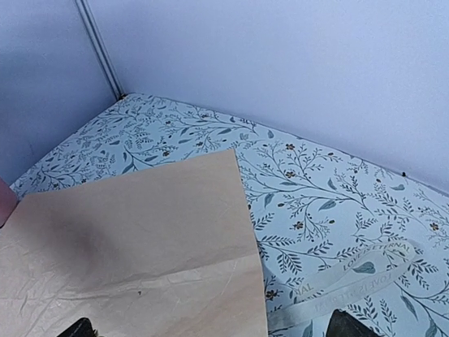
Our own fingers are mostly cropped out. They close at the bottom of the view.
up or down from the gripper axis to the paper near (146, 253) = down
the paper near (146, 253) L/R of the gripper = left
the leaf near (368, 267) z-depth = 31.7 centimeters
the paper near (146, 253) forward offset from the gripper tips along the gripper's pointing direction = 27.2 centimeters
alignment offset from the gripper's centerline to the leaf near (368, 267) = right: 20.8 centimeters; down: 13.6 centimeters
